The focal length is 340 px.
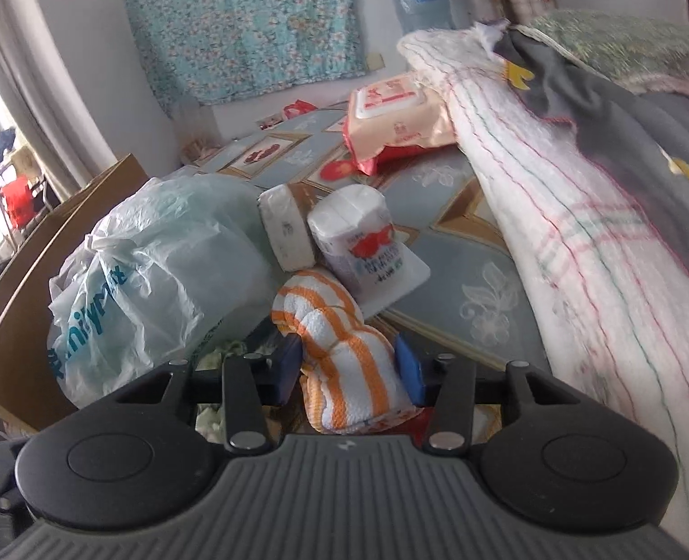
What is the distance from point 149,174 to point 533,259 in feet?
6.236

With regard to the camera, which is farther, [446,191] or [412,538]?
[446,191]

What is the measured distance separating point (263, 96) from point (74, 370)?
187.8cm

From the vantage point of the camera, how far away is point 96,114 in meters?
1.177

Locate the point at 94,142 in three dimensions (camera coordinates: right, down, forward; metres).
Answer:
(-1.253, -0.667, 1.241)

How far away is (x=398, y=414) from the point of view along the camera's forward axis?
0.125 m

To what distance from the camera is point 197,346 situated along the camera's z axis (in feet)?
0.658

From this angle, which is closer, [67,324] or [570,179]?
[570,179]

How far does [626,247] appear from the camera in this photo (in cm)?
11.7

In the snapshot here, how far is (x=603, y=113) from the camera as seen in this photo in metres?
0.221

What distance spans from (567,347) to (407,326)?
0.098m

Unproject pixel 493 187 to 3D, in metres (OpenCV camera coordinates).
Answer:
(0.104, -0.064, 0.215)

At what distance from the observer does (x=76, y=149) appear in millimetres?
1236

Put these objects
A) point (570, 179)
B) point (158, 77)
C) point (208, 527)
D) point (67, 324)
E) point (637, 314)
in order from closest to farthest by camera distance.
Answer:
point (208, 527) → point (637, 314) → point (570, 179) → point (67, 324) → point (158, 77)

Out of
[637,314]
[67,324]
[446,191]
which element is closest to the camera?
[637,314]

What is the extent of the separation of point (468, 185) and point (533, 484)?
0.266 m

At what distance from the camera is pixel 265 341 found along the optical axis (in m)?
0.225

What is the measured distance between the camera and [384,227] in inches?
7.86

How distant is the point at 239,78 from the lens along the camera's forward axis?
5.191 feet

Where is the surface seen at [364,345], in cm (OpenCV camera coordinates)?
(0.8, 2.6, 13.5)

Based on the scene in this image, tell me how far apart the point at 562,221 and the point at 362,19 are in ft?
5.844

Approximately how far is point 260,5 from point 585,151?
6.031ft

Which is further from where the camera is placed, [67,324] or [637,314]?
[67,324]
